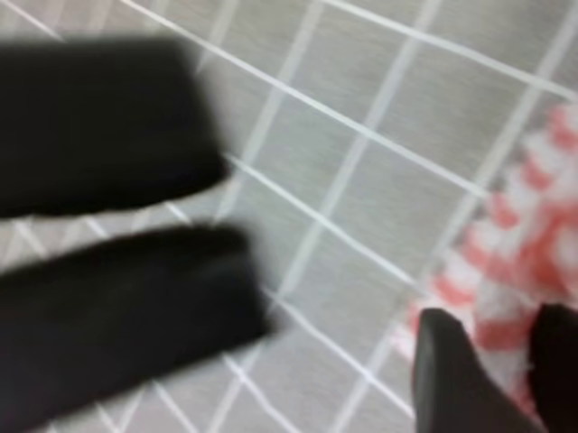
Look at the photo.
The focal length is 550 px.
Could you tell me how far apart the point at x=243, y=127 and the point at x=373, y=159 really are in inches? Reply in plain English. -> It comes to 2.7 in.
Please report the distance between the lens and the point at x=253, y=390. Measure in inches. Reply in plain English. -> Depth: 9.2 in.
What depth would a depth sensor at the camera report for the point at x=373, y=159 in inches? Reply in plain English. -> Roughly 8.2 in from the viewpoint.
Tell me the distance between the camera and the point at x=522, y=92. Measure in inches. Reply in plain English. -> Close to 7.1 in.
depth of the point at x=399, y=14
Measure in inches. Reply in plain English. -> I'd estimate 8.2 in.
